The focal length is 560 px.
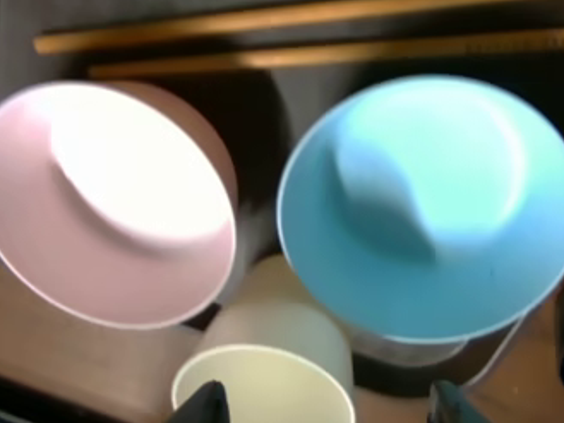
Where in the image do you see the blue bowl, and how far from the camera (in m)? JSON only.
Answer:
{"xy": [431, 201], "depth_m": 0.262}

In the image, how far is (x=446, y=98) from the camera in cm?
23.9

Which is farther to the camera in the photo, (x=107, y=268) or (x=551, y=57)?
(x=107, y=268)

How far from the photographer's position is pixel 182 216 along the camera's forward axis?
0.959 ft

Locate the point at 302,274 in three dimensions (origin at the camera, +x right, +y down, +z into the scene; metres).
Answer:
(0.009, 0.028, 0.241)

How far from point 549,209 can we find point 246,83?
14.2 centimetres

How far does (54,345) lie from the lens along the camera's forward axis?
366mm

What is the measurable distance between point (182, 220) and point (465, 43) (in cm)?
16.2

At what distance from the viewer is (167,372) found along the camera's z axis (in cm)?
35.9

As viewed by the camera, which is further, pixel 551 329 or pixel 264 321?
pixel 551 329

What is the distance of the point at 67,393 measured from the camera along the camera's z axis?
385 mm

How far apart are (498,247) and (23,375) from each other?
320 millimetres

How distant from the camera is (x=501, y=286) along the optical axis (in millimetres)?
243

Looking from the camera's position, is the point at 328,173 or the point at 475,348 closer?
the point at 328,173

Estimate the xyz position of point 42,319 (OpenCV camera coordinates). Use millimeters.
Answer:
(-149, 68, 356)

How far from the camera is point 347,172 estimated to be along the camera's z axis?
26.3cm

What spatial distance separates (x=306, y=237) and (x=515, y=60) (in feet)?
0.378

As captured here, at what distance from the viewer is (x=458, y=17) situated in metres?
0.223
